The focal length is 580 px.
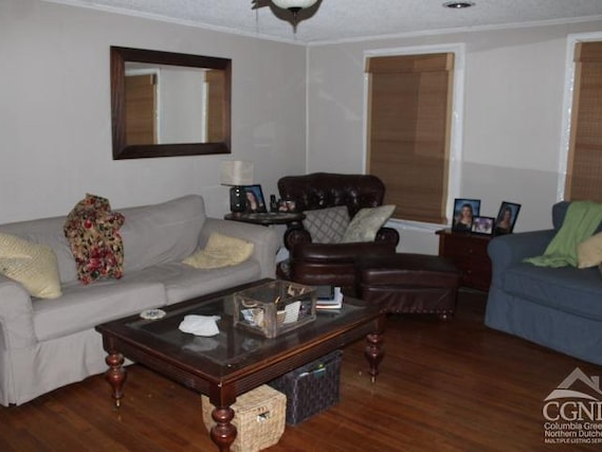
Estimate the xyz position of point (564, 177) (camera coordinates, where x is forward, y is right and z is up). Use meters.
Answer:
(4.94, 2.22, 0.41)

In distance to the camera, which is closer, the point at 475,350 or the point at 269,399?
the point at 269,399

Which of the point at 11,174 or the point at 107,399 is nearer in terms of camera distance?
the point at 107,399

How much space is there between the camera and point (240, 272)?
429 cm

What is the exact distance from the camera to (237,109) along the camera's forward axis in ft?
18.3

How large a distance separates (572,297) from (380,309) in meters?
1.43

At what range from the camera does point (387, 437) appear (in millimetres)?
2931

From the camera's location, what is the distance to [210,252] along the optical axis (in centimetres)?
453

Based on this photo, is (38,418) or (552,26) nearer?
(38,418)

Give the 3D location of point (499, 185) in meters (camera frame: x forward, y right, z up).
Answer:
(5.30, 1.80, 0.36)

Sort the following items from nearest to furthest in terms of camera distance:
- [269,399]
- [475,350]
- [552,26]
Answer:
[269,399]
[475,350]
[552,26]

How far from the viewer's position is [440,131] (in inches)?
218

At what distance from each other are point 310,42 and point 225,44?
118 centimetres

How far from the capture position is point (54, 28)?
4.07 metres

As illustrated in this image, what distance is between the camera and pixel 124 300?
3521 mm

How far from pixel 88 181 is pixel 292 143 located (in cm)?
250

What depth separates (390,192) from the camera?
19.6ft

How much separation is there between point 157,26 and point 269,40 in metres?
1.41

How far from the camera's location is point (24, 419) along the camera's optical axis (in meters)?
3.04

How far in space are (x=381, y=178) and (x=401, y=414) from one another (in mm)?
3251

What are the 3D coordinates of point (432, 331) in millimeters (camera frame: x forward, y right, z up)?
(4391, 987, -797)

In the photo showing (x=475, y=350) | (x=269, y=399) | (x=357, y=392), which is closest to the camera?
(x=269, y=399)

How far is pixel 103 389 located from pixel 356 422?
4.93 ft
